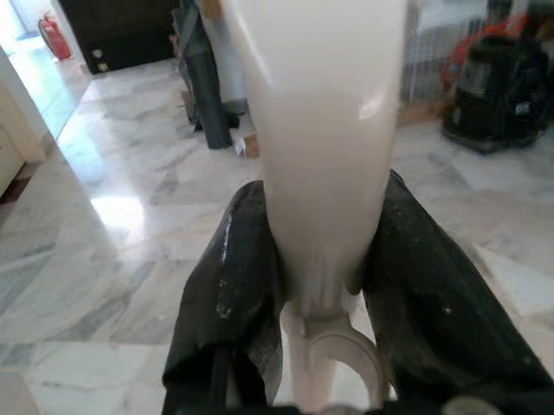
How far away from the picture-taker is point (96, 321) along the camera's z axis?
100.7 cm

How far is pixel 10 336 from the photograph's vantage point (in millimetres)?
998

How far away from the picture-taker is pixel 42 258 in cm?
125.8

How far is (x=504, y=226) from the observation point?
43.58 inches

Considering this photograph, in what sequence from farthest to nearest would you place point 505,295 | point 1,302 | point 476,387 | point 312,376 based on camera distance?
point 1,302, point 505,295, point 312,376, point 476,387

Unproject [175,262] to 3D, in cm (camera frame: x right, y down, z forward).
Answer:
(-33.9, 19.9, 115.9)

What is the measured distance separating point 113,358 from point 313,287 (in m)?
1.022

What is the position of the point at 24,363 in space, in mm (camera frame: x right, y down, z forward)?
(-670, 428, 927)

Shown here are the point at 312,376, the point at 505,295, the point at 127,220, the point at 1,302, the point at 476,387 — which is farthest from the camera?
the point at 127,220

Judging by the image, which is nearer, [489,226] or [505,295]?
[505,295]

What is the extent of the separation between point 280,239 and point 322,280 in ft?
0.039

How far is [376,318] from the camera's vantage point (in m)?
0.068

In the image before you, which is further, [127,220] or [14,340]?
[127,220]

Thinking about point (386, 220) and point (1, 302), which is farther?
point (1, 302)

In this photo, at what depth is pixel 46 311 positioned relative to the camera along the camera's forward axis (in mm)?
1055

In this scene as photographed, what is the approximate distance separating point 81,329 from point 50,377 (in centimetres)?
13.3

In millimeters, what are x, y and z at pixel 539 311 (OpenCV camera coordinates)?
(648, 272, 868)

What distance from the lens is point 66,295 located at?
110.0 cm

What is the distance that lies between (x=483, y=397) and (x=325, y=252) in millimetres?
37

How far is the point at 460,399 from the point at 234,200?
0.057m

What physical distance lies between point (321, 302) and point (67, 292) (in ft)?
4.161

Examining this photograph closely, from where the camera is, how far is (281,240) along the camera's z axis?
66 millimetres

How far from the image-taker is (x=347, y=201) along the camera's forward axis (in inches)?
2.28
